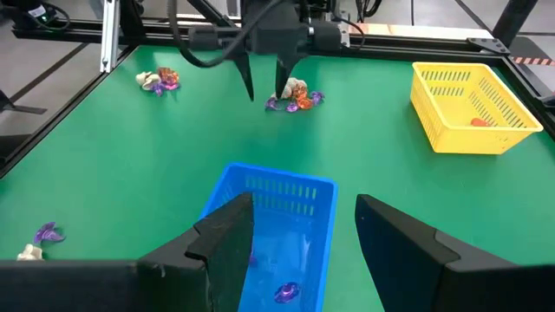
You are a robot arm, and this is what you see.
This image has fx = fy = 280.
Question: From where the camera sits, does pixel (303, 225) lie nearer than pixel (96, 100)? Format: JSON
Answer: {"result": true}

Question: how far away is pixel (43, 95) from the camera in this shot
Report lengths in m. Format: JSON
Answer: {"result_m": 1.882}

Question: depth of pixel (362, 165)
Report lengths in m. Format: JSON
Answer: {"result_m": 0.363}

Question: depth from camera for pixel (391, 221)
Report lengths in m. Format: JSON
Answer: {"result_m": 0.078}

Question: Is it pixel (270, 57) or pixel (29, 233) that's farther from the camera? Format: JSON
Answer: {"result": "pixel (270, 57)"}

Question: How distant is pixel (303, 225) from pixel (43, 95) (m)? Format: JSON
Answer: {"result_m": 2.317}

